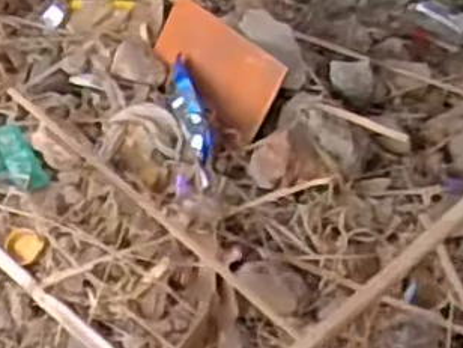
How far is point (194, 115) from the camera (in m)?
1.071
